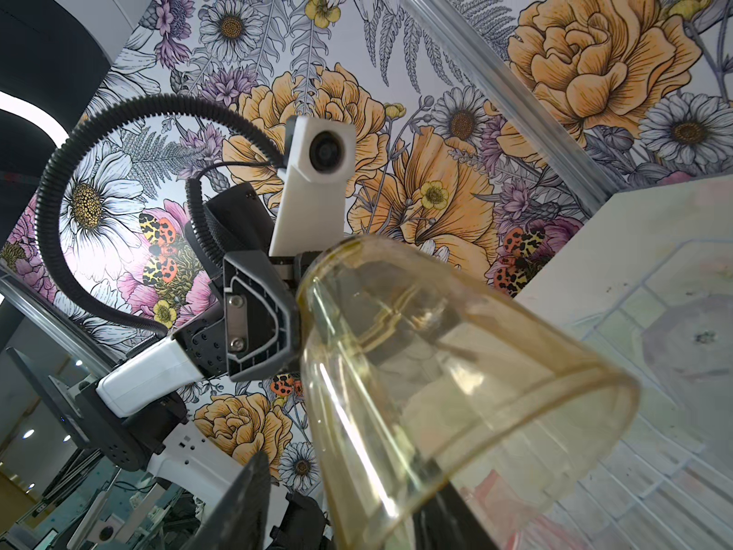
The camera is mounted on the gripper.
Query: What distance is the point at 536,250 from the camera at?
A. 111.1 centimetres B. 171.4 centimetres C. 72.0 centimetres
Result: C.
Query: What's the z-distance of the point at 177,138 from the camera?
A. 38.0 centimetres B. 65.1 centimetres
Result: B.
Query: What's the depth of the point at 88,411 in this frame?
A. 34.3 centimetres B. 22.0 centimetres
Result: A.
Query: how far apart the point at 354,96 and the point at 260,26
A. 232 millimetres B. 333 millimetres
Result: A.
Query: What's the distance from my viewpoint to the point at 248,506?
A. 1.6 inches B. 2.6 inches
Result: B.
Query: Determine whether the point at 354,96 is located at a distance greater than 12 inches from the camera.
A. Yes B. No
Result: A.
